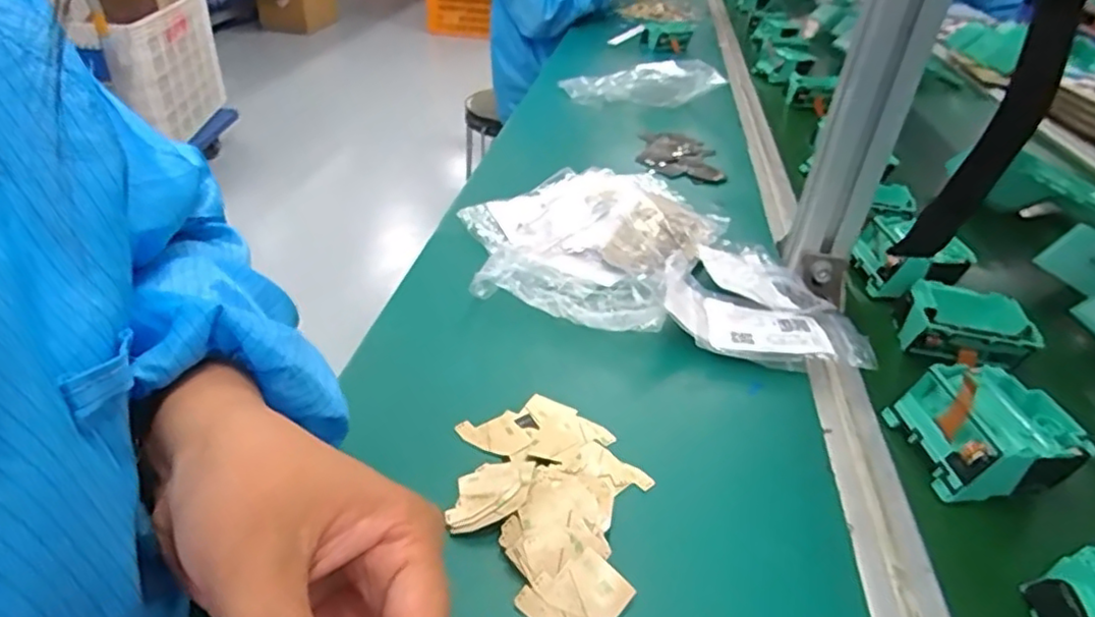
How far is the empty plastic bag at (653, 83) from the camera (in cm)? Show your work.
Endpoints: (559, 87), (725, 79)
Physical span ~ 23.6 cm
Apparent span = sqrt((725 - 559)**2 + (87 - 79)**2) = 166 px
Focal length ~ 650 px
Distance = focal length * physical span / apparent span = 650 * 23.6 / 166 = 92.4 cm
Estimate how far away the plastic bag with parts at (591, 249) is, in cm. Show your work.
Endpoints: (459, 211), (714, 241)
Physical span ~ 21.1 cm
Apparent span = sqrt((714 - 459)**2 + (241 - 211)**2) = 257 px
Distance = focal length * physical span / apparent span = 650 * 21.1 / 257 = 53.4 cm
